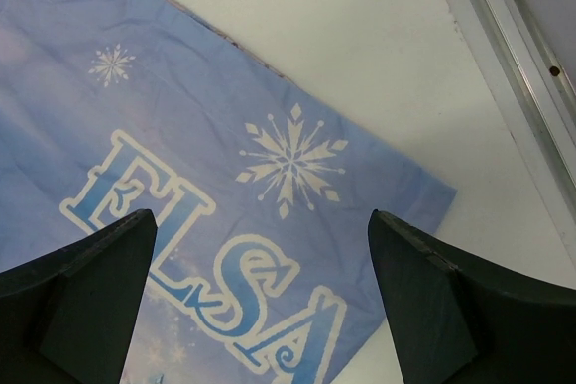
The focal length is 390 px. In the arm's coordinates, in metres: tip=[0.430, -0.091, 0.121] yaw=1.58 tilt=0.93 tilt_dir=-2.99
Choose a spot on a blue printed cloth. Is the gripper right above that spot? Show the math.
Blue printed cloth: pixel (98, 104)
Going straight down, the gripper lands at: (292, 204)
Gap right in the image ≈ -0.144 m
Gap up in the image ≈ 0.072 m
Image right, in the arm's axes = (cos(yaw), sin(yaw)) = (cos(1.58), sin(1.58)) = (-0.009, 1.000)
Image up, in the arm's axes = (-sin(yaw), cos(yaw)) = (-1.000, -0.009)
Move = gap right × image right + gap up × image up = -0.144 × (-0.009, 1.000) + 0.072 × (-1.000, -0.009) = (-0.071, -0.145) m
Target = tip + move = (0.430, -0.091) + (-0.071, -0.145) = (0.359, -0.236) m
Length of the move = √((-0.071)² + (-0.145)²) = 0.161 m
Lined up (within 0.02 m)? 0.161 ≥ 0.02, so no
